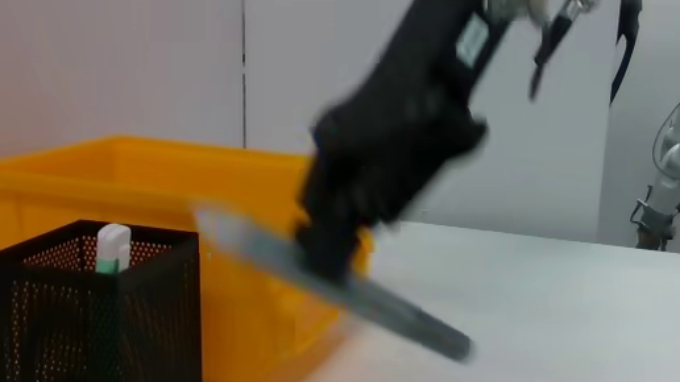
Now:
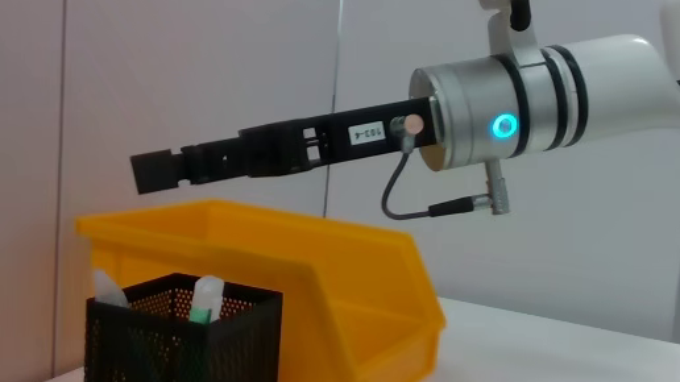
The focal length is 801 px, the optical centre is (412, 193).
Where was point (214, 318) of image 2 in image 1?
[122, 267]
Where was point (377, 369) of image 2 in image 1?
[306, 300]
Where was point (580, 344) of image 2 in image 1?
[510, 253]
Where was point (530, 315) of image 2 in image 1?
[460, 228]
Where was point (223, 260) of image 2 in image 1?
[131, 202]
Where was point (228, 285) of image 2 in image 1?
[138, 229]
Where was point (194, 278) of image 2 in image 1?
[100, 225]
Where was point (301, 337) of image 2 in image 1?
[223, 276]
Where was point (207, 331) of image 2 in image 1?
[117, 281]
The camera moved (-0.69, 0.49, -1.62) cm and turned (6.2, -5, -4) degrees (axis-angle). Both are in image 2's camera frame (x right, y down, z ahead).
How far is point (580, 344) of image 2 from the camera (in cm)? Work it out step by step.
Match in image 1: (510, 253)
Lens distortion: small
Corrected for the turn = (510, 253) rotated by (-6.2, 5, 4) degrees = (576, 352)
Parallax in y = 352 - 344 = 8 px, too small to triangulate
Depth by eye ≈ 77.7 cm
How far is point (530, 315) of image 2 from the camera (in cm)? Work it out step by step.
Match in image 1: (460, 228)
Lens distortion: small
Corrected for the turn = (460, 228) rotated by (-6.2, 5, 4) degrees = (526, 322)
Parallax in y = 322 - 315 = 7 px, too small to triangulate
Depth by eye ≈ 86.4 cm
